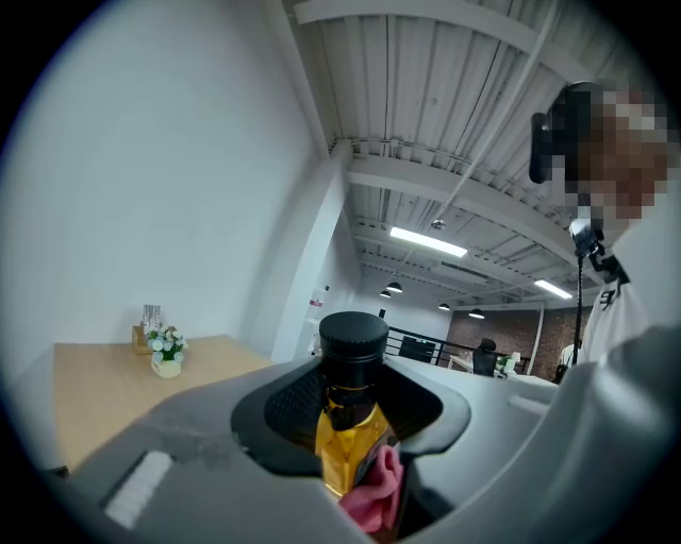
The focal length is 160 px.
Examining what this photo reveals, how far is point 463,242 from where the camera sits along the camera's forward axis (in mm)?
2730

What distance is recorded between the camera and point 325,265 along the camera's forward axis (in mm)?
2773

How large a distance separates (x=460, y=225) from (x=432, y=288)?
273.2 centimetres

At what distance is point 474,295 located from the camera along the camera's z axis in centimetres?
411.7

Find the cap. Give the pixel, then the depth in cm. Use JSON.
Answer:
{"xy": [351, 338], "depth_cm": 8.0}

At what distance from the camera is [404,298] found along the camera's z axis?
4719mm

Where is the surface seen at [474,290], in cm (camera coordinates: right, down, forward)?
(384.1, 47.0, 395.9)

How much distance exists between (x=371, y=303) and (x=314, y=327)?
3.11 meters

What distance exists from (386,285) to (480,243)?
111.25 inches

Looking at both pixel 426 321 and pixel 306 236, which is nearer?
pixel 306 236

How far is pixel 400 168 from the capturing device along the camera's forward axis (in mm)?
1631

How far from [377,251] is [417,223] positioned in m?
1.71

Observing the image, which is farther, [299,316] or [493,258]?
[493,258]

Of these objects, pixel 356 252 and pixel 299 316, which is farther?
pixel 356 252

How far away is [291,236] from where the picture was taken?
55.54 inches

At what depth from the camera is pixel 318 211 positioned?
1.42m

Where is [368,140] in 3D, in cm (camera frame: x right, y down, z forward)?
(28.6, -153.0, 150.4)

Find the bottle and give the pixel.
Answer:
[343,429]

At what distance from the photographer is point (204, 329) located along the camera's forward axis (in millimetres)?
807
